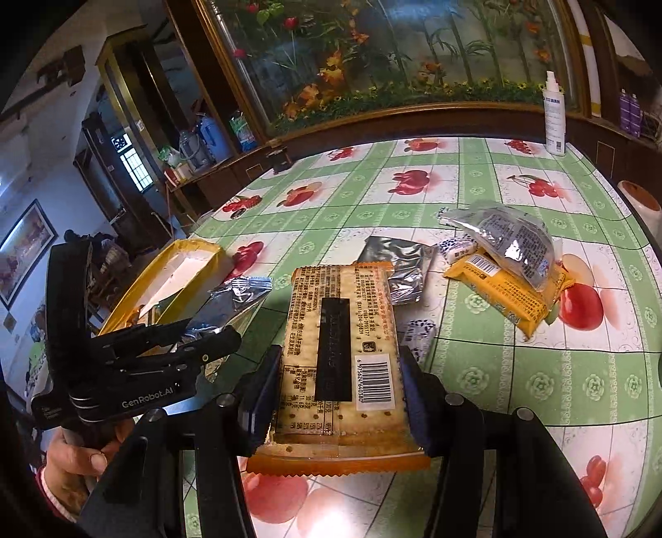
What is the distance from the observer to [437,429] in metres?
0.065

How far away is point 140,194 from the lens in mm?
2751

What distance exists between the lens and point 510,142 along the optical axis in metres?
0.380

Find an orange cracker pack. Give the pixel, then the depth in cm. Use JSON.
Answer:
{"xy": [341, 331], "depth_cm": 12.0}

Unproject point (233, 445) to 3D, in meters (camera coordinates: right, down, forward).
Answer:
(-0.032, 0.049, 0.062)

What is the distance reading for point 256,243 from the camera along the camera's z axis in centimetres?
37.4

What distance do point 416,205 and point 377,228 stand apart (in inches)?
2.55

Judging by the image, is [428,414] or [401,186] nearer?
[428,414]

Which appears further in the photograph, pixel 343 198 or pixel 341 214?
pixel 343 198

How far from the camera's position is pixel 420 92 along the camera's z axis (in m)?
0.905

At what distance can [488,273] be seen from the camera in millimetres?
178

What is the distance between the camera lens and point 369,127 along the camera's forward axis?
3.522 feet

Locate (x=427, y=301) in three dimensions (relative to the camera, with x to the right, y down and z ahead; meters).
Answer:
(0.075, 0.014, 0.204)

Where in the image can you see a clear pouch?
(513, 264)

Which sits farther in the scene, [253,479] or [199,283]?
[199,283]

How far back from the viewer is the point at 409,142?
1.626ft

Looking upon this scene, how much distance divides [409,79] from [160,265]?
4.119 ft

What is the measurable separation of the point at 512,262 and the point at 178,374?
0.225 meters

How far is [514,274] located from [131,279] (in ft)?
13.097
